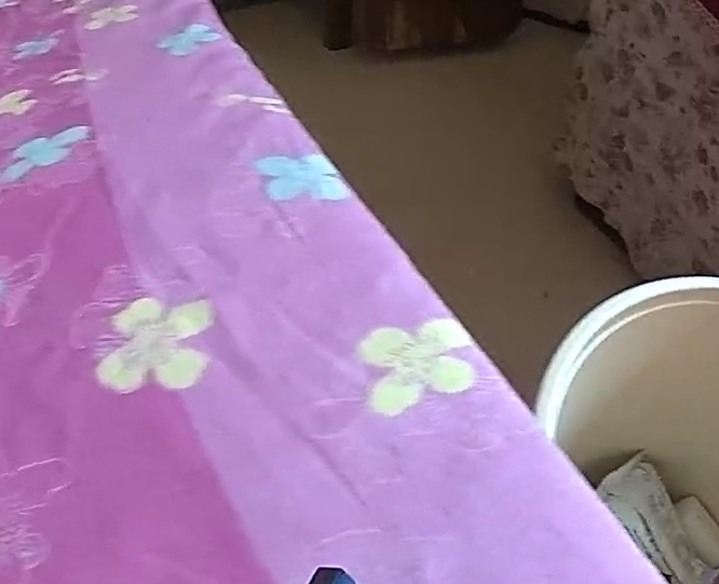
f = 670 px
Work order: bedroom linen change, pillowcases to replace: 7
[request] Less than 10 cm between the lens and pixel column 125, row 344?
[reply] no
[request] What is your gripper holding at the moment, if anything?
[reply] Nothing that can be seen
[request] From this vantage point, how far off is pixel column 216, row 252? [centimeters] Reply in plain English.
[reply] I'd estimate 22.8 cm.
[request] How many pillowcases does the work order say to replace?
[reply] 7 pillowcases
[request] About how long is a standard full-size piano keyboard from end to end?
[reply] About 1.2 metres
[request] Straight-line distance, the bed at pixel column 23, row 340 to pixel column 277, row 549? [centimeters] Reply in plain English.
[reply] Best guess: 11.6 cm.
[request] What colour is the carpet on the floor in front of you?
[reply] The carpet is beige-brown.
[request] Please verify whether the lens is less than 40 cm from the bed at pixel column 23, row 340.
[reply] yes
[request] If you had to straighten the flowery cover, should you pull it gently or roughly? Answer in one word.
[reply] Gently
